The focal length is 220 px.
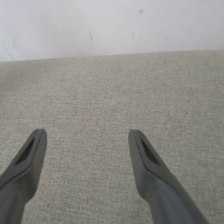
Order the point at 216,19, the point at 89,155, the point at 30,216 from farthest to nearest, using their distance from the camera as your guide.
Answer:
the point at 216,19 → the point at 89,155 → the point at 30,216

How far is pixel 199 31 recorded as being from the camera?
0.488 m

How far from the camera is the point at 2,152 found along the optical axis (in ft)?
0.687

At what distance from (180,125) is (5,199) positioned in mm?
184

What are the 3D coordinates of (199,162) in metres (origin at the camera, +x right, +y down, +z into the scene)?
(0.070, 0.041, 0.185)

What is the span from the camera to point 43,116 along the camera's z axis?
24.8cm

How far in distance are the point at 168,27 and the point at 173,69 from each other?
21.4 centimetres

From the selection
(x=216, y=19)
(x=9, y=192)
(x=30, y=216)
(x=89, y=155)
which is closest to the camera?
(x=9, y=192)

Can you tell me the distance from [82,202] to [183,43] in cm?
45.1

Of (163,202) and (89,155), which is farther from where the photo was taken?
(89,155)

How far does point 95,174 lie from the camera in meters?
0.182

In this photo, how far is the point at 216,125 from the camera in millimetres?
217

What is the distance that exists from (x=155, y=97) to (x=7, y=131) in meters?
0.174

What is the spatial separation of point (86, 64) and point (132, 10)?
0.199 metres

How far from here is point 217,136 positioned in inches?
8.08

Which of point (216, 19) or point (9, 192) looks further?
point (216, 19)

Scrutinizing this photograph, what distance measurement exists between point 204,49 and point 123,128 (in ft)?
1.261

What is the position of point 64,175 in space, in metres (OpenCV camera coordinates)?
(-0.041, 0.055, 0.183)

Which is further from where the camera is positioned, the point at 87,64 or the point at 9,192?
the point at 87,64

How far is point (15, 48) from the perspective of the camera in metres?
0.593

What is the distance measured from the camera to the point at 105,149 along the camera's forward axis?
0.201 m

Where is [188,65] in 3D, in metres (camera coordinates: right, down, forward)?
(0.112, -0.068, 0.329)

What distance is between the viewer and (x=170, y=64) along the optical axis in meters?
0.340
